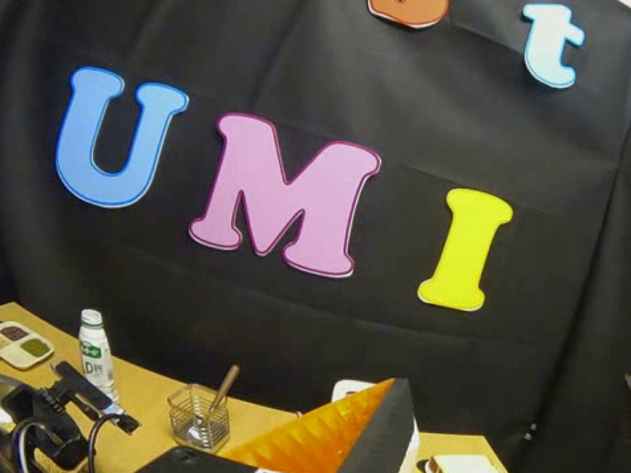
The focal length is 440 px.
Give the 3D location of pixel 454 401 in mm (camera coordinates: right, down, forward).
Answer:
(332, 518, 1051)

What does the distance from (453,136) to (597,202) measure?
471 mm

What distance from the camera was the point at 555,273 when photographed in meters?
1.009

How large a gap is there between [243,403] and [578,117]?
1204 millimetres

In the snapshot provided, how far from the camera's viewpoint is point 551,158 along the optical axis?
0.987 metres

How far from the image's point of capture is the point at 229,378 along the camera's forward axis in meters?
0.747

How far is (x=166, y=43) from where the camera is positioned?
37.20 inches

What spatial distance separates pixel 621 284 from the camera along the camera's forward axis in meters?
0.877

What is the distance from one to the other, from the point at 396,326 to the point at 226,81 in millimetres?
788

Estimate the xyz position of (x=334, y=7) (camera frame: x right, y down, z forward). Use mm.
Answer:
(-10, -658, 985)

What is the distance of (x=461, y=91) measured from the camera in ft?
3.230

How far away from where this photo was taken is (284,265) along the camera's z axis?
40.21 inches

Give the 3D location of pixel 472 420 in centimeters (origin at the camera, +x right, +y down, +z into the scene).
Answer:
(38.2, 60.3, 106.3)

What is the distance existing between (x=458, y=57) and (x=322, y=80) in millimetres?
367

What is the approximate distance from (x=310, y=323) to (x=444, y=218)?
0.439 meters

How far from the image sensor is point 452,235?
3.281 feet

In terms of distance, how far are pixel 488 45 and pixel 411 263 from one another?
2.252ft

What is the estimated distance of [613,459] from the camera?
2.478 feet
